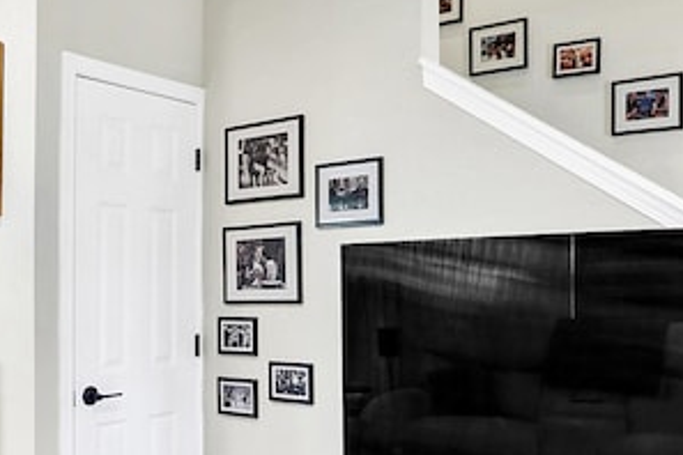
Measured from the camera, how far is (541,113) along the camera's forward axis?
3671mm

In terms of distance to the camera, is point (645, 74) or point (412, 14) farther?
point (645, 74)

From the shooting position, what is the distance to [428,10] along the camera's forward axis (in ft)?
9.55

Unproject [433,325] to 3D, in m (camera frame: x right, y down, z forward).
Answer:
(0.25, 0.27, 2.24)

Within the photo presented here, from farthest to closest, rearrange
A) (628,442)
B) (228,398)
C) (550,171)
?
(228,398), (550,171), (628,442)

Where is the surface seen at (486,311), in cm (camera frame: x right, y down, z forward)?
(37, 22, 215)

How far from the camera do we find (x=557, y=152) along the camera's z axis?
102 inches

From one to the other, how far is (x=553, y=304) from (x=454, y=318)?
266mm

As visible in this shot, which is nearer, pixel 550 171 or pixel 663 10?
pixel 550 171

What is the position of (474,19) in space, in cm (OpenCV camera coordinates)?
(60, -95, 392)

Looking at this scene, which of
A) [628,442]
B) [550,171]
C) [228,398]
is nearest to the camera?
[628,442]

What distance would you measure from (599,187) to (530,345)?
67 cm

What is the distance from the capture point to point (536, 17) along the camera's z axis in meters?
3.73

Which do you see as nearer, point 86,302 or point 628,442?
point 628,442

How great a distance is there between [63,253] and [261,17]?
1.24m

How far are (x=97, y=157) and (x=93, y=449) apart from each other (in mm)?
1075

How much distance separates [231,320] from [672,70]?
6.52 feet

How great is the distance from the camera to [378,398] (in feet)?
7.58

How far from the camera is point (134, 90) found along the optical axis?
3081 mm

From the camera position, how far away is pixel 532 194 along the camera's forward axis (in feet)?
8.60

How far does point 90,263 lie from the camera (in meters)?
2.86

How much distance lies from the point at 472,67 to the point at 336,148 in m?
1.15

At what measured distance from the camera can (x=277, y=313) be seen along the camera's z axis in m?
3.09
